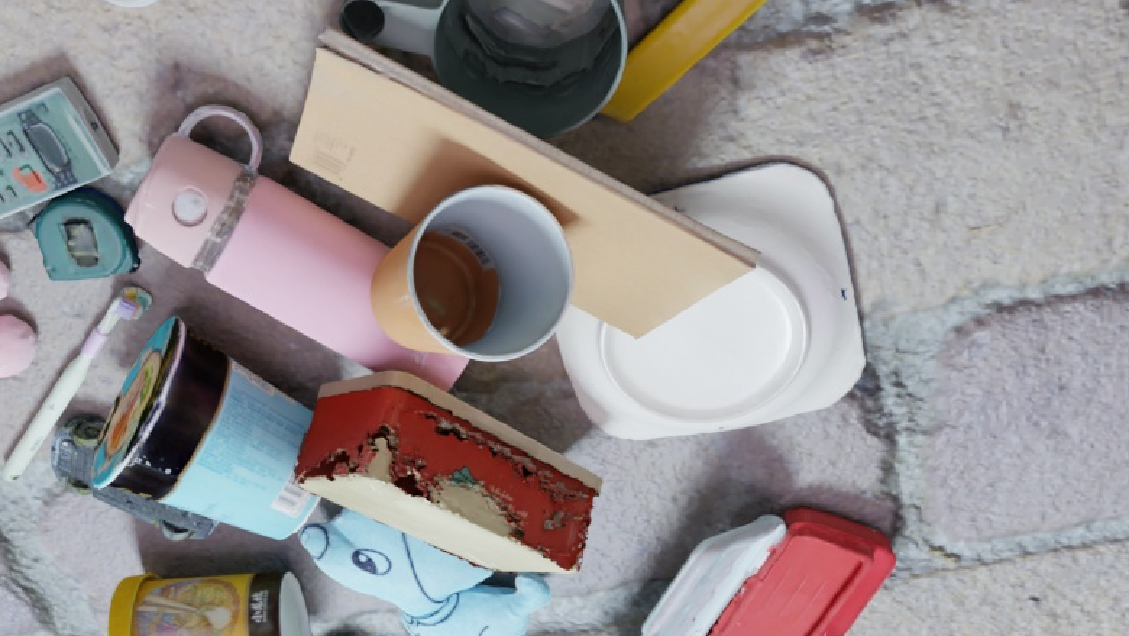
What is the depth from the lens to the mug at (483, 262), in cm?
64.7
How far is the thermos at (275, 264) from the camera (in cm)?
72.6
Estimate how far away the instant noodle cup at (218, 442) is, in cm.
79.6
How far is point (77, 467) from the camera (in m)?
0.843
